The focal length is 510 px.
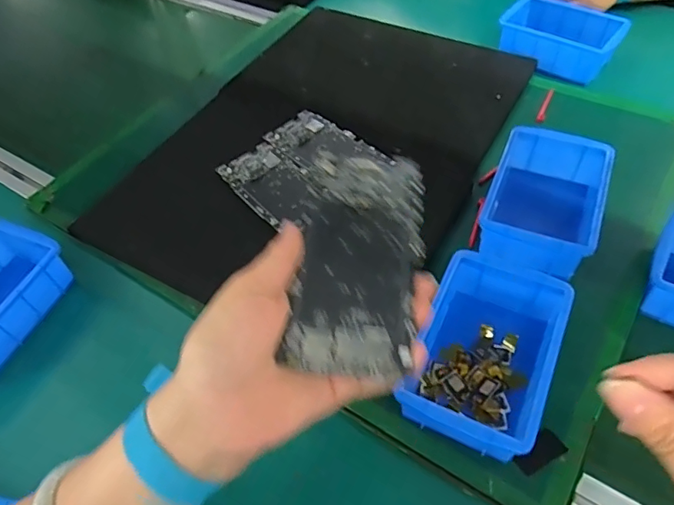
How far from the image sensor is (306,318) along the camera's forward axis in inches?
11.12

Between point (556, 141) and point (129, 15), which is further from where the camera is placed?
point (129, 15)

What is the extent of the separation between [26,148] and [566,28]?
37.12 inches

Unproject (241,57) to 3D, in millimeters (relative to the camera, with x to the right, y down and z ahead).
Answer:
(-138, -282, 736)

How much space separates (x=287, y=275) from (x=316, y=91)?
1.437 feet

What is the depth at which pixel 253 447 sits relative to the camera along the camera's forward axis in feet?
0.825

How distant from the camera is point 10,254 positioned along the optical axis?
0.536 m

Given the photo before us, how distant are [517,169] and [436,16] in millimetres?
438

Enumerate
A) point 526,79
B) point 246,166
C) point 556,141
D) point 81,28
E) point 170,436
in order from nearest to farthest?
point 170,436 < point 556,141 < point 246,166 < point 526,79 < point 81,28

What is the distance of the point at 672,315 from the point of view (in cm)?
44.8

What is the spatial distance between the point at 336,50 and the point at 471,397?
0.516 m

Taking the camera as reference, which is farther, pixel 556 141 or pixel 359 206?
pixel 556 141

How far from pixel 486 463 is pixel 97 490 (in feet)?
0.869

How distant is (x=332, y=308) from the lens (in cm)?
28.6

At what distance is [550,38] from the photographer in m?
0.674

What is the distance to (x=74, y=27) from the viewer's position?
1.380 metres

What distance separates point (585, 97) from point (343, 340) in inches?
21.38

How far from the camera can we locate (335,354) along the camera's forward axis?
0.883 ft

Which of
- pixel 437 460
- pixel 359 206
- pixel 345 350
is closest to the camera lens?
pixel 345 350

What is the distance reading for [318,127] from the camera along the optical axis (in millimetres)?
608

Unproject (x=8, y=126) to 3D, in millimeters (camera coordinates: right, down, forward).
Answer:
(-612, -235, 946)

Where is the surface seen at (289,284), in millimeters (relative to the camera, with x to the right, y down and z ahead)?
(-27, 18, 290)
